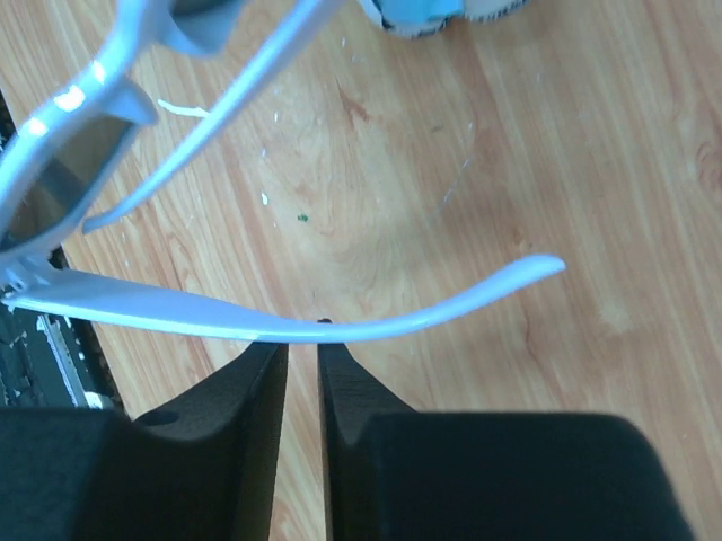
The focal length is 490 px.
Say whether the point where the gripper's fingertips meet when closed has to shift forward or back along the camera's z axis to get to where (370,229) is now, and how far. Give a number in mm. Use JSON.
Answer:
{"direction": "forward", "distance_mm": 126}

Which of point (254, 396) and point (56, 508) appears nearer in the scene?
point (56, 508)

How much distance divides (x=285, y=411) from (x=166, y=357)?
0.082 meters

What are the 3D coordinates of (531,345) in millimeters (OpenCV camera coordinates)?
(93, 41, 273)

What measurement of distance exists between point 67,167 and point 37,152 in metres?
0.011

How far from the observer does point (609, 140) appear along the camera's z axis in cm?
25.7

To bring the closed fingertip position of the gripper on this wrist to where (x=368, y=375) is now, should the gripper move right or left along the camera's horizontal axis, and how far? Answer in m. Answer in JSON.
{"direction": "right", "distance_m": 0.020}

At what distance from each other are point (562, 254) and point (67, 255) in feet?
0.968

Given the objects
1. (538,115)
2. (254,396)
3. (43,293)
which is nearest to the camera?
(254,396)

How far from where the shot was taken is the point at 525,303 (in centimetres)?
27.1

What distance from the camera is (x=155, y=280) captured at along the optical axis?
0.290 metres

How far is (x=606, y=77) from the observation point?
254 millimetres

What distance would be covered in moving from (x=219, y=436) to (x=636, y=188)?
0.858 ft

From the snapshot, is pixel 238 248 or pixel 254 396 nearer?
pixel 254 396

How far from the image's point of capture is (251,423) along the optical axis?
76mm

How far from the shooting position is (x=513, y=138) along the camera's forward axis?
0.261 metres

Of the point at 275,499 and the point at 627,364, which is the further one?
the point at 275,499

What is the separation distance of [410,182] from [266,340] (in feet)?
0.551

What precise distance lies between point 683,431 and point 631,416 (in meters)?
0.026

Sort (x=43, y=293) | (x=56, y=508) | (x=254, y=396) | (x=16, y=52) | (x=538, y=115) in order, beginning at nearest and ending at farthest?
(x=56, y=508) < (x=254, y=396) < (x=43, y=293) < (x=538, y=115) < (x=16, y=52)

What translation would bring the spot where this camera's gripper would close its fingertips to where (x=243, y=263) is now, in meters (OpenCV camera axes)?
(-0.052, -0.023, 0.135)

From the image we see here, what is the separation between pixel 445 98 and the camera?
26.2 centimetres

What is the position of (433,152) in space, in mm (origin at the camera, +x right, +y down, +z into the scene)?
(39, -64, 266)

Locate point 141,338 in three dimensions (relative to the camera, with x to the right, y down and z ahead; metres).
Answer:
(-0.139, 0.043, 0.296)

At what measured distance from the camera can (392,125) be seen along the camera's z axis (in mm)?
266

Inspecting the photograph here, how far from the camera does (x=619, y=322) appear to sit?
0.877ft

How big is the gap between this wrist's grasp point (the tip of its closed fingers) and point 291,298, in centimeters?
13.7
